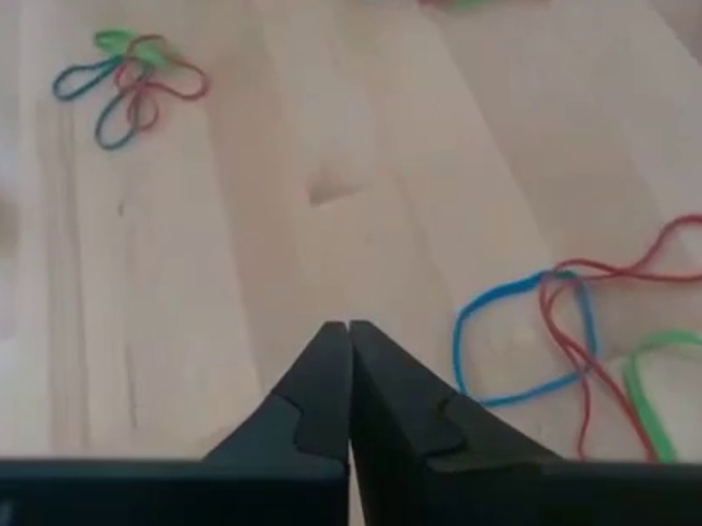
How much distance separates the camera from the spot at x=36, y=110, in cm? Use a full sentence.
The camera is separated from the spot at x=36, y=110 by 37.1 centimetres.
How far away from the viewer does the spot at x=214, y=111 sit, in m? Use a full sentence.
The camera sees the spot at x=214, y=111 at a depth of 0.328 metres.
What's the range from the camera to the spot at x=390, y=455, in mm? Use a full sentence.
From the viewpoint of this photo, the spot at x=390, y=455 is 76 millimetres away.
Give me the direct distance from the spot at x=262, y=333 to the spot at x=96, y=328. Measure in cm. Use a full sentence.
In the real scene, the spot at x=262, y=333 and the spot at x=96, y=328 are separated by 9.7 centimetres, point to point.
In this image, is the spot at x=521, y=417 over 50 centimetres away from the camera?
no
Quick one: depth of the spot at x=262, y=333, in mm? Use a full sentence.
In this image, the depth of the spot at x=262, y=333 is roughly 263 millimetres.
